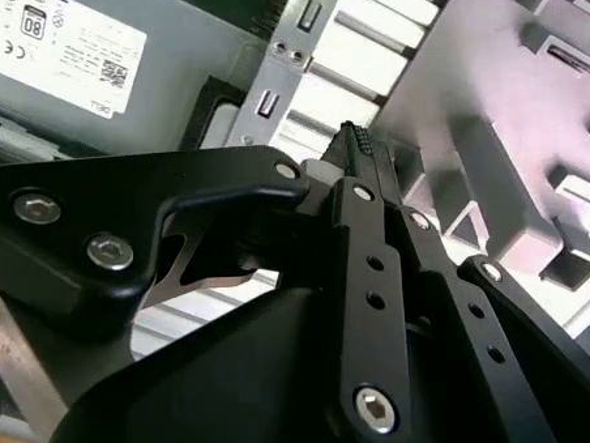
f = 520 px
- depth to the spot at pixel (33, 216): 77 mm.
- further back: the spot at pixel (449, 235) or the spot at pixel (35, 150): The spot at pixel (449, 235).
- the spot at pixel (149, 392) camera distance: 64 mm.
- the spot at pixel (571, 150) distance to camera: 373 mm.
